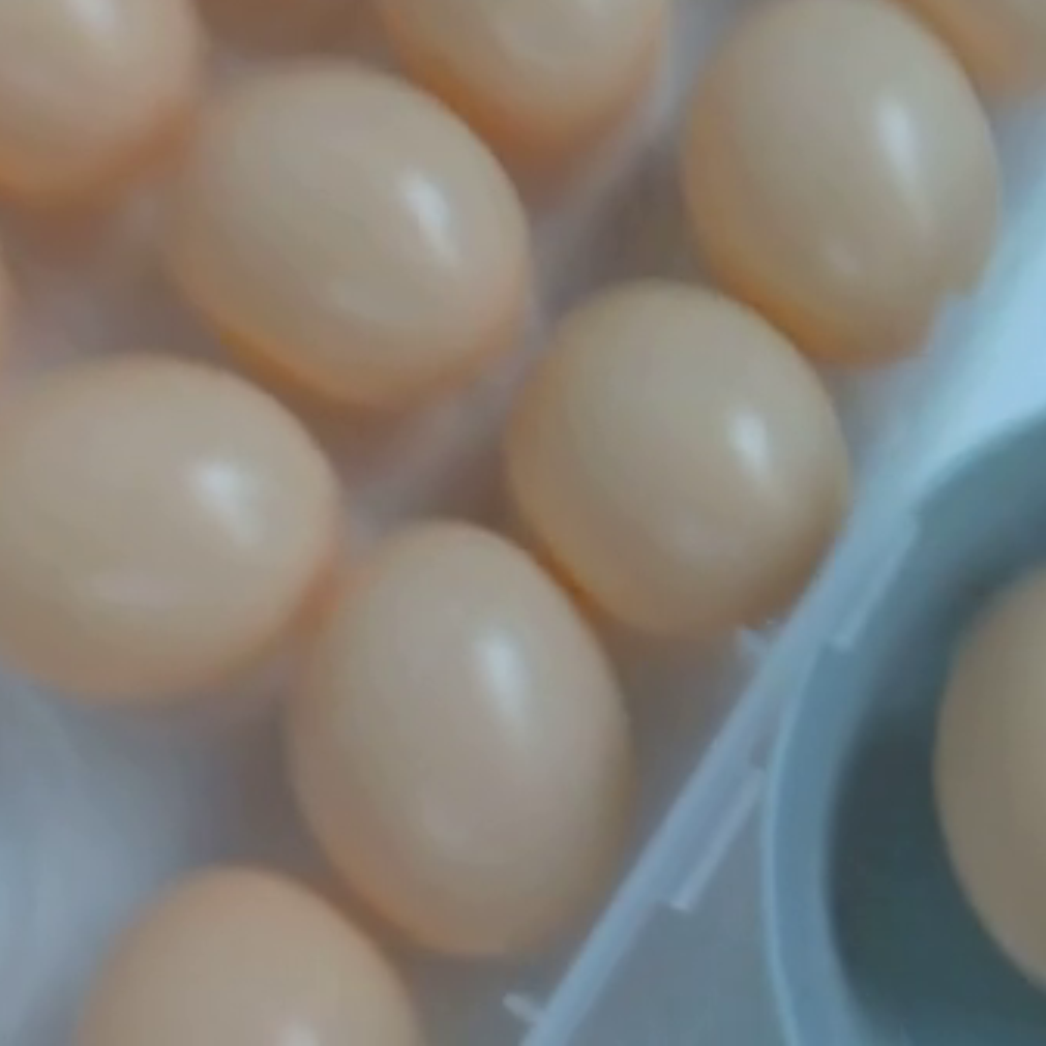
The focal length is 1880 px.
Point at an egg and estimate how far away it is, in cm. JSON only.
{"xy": [454, 712], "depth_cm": 23.5}
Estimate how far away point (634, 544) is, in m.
0.24
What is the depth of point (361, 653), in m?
0.24
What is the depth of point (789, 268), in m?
0.26
